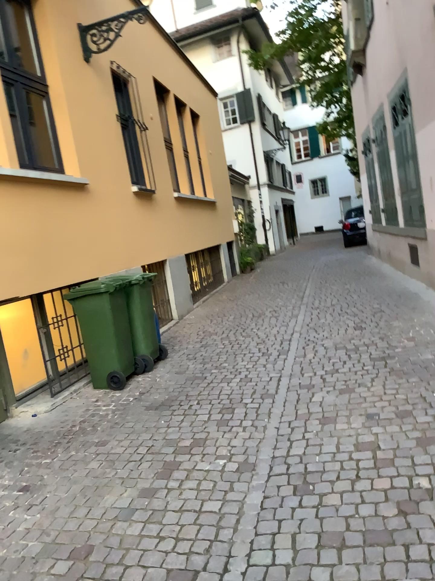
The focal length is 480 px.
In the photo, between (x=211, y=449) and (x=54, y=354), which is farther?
(x=54, y=354)

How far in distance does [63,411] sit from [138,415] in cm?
73

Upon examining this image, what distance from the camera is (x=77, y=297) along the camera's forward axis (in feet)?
15.2

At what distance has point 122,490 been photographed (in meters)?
2.74

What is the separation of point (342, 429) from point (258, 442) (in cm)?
54

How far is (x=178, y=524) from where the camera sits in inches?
93.7

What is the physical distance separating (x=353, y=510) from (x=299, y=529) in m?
0.27

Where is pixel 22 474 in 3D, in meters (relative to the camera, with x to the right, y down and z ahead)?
(-1.23, 1.20, 3.06)

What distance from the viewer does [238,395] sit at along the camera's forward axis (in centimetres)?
404

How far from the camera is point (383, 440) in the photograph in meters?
2.84

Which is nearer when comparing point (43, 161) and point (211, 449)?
point (211, 449)

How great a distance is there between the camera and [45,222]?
4.48m

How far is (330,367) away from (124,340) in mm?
1958

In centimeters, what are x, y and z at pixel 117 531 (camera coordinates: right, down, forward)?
(-48, 121, 237)

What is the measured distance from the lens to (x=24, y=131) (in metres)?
4.40

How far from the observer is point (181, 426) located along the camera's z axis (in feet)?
11.6

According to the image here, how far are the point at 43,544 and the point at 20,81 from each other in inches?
151

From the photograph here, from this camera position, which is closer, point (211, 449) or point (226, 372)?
point (211, 449)

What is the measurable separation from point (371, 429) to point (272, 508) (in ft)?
3.12

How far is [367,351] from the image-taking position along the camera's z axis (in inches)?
180

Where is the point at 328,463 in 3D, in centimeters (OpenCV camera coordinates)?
(63, 100, 271)
